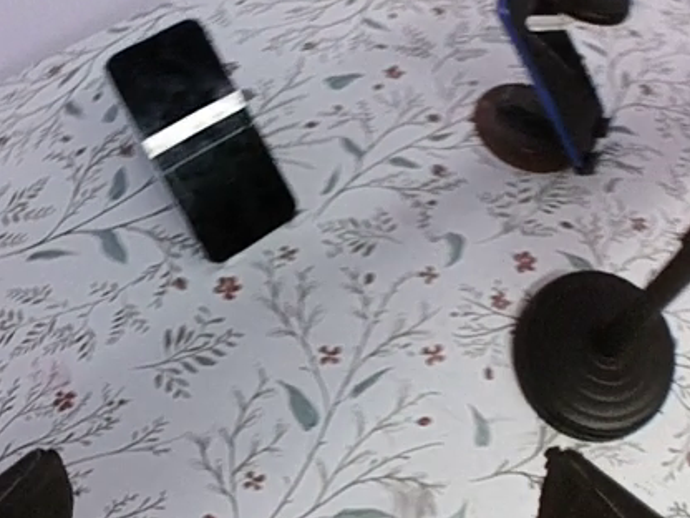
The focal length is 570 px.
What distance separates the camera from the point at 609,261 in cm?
37.2

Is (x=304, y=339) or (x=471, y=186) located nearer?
(x=304, y=339)

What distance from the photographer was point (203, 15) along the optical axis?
50.2cm

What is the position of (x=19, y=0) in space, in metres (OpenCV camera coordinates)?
(-0.300, -0.234, 0.422)

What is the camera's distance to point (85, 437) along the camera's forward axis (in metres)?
0.304

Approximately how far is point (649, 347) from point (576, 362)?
0.182ft

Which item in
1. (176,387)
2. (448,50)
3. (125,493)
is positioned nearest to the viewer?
(125,493)

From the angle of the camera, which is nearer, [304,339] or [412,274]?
[304,339]

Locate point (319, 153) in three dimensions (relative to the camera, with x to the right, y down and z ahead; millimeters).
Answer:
(-19, -78, 415)

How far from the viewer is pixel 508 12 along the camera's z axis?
12.68 inches

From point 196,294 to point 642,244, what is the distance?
31.7 centimetres

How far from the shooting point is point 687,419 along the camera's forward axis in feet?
1.031

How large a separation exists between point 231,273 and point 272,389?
8.4 cm

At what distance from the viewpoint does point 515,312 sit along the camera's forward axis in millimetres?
353

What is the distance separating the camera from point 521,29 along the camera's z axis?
1.090 feet

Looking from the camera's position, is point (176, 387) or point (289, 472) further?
point (176, 387)

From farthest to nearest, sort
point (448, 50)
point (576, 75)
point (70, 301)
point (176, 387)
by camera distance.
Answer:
point (448, 50) > point (576, 75) > point (70, 301) > point (176, 387)

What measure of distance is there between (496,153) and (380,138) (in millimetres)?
90

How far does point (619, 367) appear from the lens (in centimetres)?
31.6

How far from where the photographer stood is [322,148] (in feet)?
1.369

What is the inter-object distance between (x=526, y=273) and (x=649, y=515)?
0.306 metres

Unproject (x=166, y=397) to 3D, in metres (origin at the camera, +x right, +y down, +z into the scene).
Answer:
(-0.105, 0.084, 0.320)

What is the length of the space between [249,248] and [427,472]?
0.598 feet
